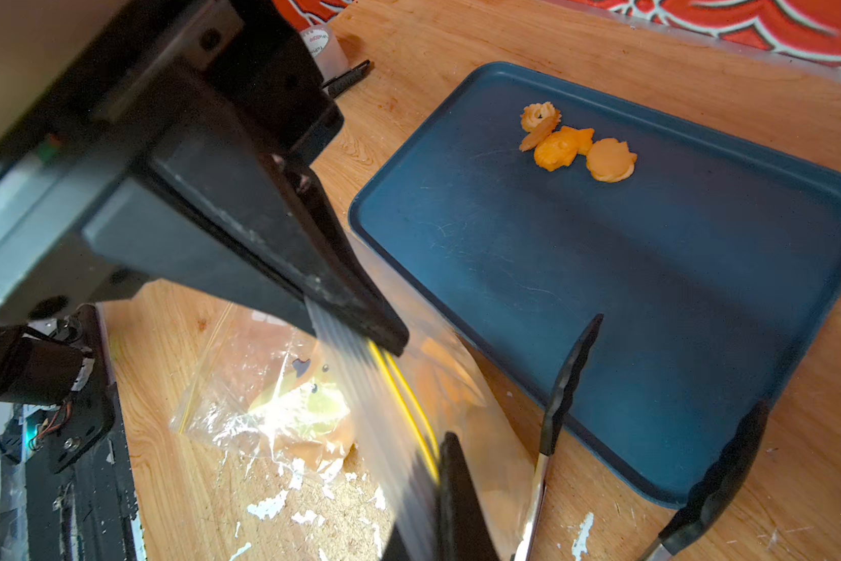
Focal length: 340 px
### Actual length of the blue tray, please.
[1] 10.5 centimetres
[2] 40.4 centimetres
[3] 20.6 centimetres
2

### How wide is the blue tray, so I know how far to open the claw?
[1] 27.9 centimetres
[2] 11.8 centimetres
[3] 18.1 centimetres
1

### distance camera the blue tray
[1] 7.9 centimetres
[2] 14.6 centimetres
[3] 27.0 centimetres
3

